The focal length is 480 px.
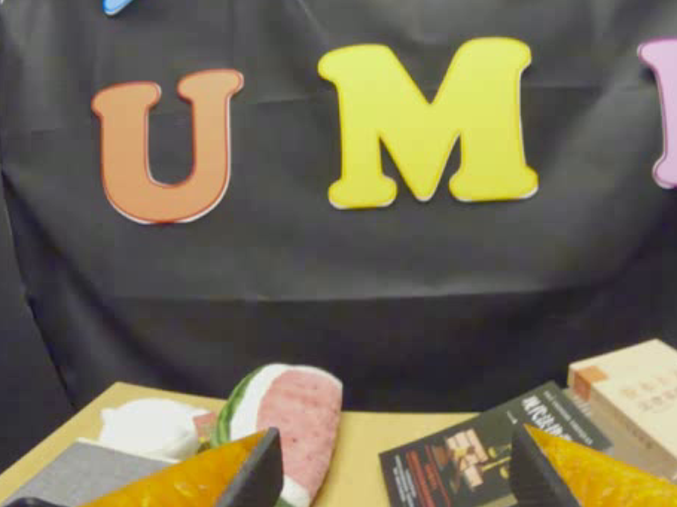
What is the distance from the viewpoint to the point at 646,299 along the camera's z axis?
715 millimetres

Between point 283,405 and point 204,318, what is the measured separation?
0.358 m

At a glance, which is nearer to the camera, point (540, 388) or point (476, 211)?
point (540, 388)

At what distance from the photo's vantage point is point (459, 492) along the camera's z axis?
453mm

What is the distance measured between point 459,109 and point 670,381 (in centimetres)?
56.8

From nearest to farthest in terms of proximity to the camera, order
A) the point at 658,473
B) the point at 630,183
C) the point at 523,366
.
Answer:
1. the point at 658,473
2. the point at 630,183
3. the point at 523,366

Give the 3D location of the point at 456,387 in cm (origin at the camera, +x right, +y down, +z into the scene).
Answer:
(20.4, 28.1, 81.8)

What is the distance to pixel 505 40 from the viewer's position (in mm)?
683

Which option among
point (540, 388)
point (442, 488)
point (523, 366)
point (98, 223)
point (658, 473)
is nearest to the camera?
point (658, 473)

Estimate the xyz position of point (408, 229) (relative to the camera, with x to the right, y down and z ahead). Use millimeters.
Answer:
(114, -44, 781)

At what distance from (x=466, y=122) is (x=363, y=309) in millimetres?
398

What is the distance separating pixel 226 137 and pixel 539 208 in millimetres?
559

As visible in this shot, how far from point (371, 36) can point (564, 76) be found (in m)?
0.337

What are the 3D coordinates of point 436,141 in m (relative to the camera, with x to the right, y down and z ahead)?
(0.156, -0.207, 0.744)

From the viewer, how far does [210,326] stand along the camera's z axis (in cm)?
88.6

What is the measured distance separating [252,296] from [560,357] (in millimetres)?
565

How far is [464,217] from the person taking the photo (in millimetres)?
756

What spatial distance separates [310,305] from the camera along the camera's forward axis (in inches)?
32.85

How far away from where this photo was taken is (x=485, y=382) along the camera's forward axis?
2.644 ft

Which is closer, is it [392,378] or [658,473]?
[658,473]

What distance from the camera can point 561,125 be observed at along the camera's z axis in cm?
69.2

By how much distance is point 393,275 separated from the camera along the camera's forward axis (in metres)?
0.798

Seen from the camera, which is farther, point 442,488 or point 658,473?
point 442,488
